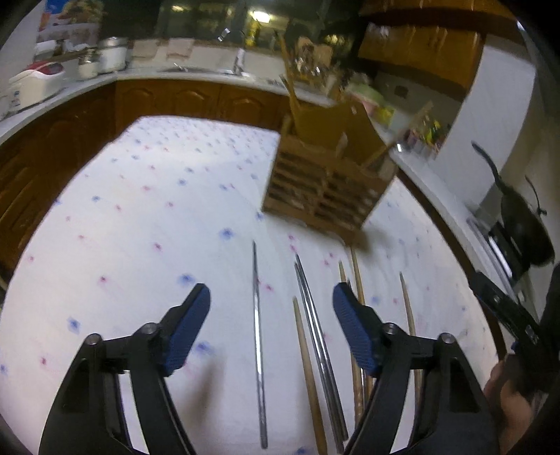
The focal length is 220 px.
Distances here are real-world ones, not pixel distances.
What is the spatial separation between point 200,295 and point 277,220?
0.209 m

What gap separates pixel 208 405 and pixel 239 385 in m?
0.033

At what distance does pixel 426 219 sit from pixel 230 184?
47.3 cm

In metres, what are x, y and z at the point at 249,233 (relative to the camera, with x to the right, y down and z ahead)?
(-0.025, 0.004, 0.268)

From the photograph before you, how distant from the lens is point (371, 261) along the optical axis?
28.9 centimetres

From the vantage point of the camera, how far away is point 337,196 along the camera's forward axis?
0.847ft

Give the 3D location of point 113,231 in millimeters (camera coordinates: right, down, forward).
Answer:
(-184, 1, 208)

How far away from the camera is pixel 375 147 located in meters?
0.258

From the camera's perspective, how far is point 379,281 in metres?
0.265

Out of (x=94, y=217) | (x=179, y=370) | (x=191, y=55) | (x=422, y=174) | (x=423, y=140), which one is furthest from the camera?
(x=191, y=55)

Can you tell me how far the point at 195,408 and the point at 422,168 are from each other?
942 mm

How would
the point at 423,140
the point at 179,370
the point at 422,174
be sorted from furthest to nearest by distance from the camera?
the point at 423,140 > the point at 422,174 > the point at 179,370

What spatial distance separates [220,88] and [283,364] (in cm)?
127.5

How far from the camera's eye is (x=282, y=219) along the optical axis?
0.993 feet

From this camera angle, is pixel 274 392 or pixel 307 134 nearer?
pixel 274 392

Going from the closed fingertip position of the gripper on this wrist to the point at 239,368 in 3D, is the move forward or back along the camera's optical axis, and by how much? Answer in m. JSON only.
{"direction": "forward", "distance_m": 0.023}

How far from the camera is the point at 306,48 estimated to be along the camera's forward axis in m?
1.097

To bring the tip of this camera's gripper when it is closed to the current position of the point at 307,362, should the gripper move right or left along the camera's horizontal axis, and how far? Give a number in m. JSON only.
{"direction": "right", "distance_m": 0.036}

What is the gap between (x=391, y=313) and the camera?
23.0 cm

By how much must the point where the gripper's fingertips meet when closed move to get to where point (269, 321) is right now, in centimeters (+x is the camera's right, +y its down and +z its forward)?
(0.0, 5.2, 6.2)

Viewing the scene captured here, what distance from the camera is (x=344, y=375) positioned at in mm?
166

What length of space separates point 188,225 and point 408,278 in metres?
0.327

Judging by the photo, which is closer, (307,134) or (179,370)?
(179,370)

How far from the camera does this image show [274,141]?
19.81 inches

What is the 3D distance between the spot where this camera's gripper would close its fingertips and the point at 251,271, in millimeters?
101

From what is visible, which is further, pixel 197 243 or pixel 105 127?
pixel 105 127

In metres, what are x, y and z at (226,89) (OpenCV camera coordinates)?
(-0.243, -0.792, 1.013)
